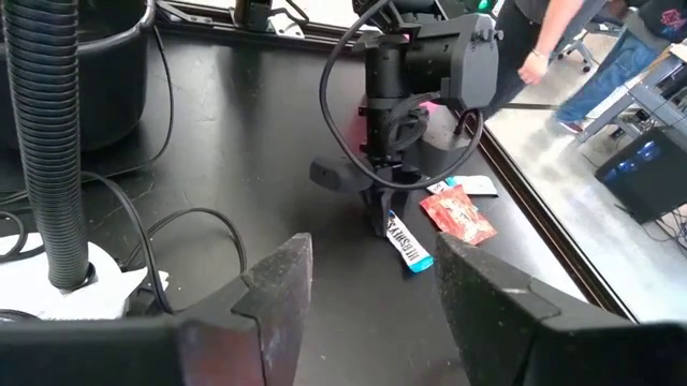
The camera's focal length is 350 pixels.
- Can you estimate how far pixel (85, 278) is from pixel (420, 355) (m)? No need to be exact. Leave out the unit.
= 0.29
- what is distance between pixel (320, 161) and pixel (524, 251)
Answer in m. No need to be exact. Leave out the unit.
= 0.32
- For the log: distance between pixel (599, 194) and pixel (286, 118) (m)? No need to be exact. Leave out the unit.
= 2.69
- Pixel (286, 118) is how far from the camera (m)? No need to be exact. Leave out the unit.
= 0.49
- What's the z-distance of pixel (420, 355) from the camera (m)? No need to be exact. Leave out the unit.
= 0.34
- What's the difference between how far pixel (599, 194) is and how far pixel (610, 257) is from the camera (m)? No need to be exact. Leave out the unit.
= 0.42
